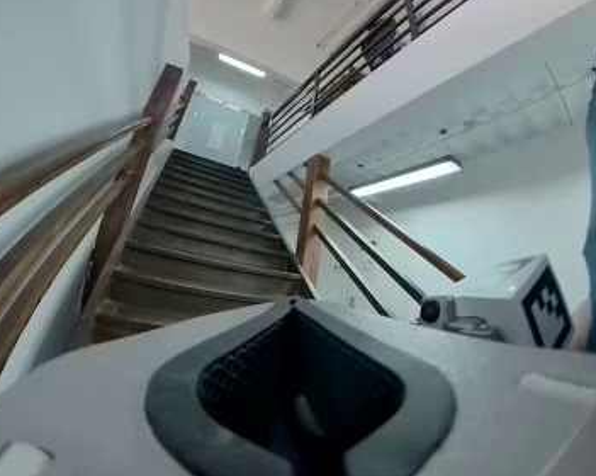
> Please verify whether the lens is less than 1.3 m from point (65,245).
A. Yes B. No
A. Yes
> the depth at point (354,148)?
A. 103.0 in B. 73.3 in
B. 73.3 in
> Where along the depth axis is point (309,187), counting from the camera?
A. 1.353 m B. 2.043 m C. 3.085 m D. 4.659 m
B. 2.043 m
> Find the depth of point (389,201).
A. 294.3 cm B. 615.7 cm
A. 294.3 cm
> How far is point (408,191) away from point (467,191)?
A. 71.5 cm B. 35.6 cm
A. 71.5 cm
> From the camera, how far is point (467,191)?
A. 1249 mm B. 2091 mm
B. 2091 mm
